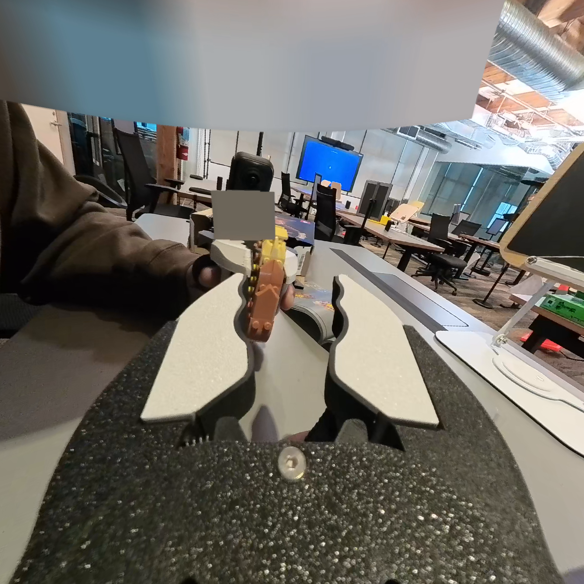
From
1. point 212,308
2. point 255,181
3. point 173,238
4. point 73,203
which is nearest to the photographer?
point 212,308

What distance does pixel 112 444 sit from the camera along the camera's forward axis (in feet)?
0.182

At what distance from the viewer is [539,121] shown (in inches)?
175.57

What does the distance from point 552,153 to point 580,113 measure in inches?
85.66

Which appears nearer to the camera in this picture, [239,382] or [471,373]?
[239,382]

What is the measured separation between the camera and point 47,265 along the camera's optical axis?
0.291 metres

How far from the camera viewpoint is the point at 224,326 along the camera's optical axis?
9.0cm

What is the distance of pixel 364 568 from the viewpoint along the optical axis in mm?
38

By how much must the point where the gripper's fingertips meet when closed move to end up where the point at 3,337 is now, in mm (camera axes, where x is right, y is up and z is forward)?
(-395, -71, 191)

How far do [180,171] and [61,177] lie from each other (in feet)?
11.031

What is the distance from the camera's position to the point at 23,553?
12.3cm

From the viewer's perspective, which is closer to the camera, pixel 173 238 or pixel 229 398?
pixel 229 398

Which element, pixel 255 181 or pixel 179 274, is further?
pixel 179 274

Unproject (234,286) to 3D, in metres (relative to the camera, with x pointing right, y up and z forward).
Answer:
(-0.027, 0.002, 0.113)

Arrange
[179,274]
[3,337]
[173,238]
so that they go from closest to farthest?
[179,274] → [3,337] → [173,238]

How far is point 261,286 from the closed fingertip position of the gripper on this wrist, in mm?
22

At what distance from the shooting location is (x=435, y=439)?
59 mm

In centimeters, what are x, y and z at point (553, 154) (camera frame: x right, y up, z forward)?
(521.7, 273.1, 488.3)

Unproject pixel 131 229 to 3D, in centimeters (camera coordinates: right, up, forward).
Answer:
(-22.0, 8.5, 33.5)

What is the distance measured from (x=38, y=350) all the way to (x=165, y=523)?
283 mm

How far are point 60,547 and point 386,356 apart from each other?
0.083 meters

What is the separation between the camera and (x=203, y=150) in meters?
4.974

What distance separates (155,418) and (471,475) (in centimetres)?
7.3

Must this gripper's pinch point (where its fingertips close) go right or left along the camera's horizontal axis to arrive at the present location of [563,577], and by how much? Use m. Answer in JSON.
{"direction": "right", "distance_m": 0.184}

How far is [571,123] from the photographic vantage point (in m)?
4.073

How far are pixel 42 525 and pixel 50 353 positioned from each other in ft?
0.841

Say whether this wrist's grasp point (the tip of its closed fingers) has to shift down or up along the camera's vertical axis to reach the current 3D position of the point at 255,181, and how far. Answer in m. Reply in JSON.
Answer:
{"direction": "up", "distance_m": 0.110}
